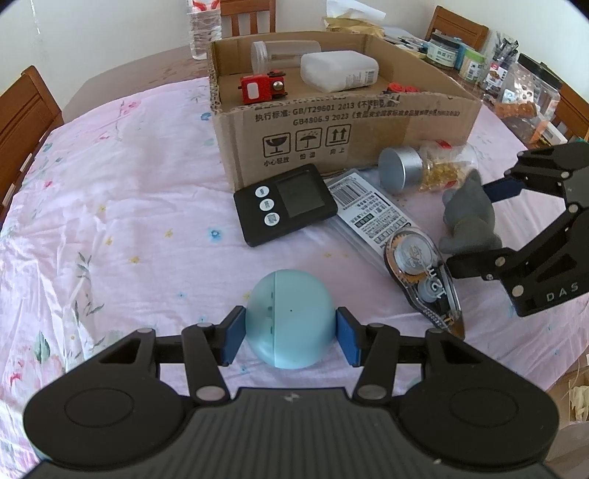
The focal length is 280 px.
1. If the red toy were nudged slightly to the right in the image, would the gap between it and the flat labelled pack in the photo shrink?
yes
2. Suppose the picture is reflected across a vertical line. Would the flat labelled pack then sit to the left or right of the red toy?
left
